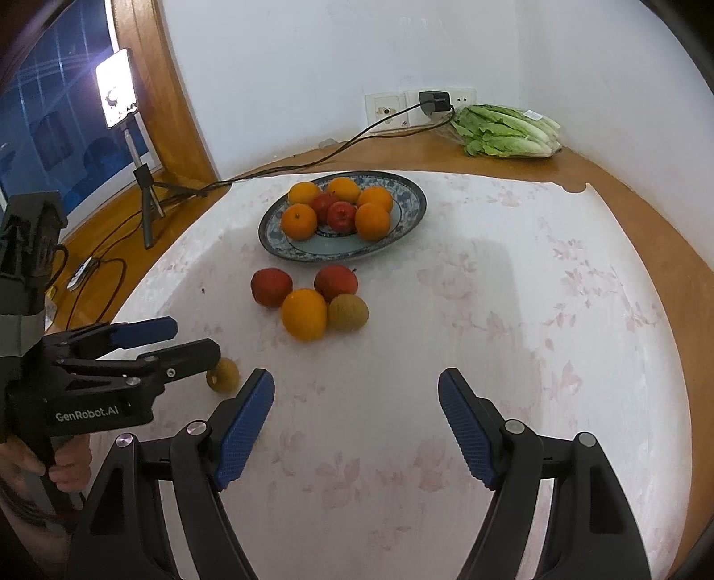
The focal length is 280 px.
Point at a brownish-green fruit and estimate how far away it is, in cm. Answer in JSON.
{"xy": [348, 312], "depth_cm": 17.8}
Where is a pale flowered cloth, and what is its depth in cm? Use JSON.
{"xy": [513, 312], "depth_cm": 17.9}
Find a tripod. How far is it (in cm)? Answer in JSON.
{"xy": [144, 177], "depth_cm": 34.5}
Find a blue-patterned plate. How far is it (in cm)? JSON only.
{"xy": [413, 201], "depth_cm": 27.0}
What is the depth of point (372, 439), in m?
0.14
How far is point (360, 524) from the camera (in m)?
0.11
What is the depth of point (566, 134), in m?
0.40
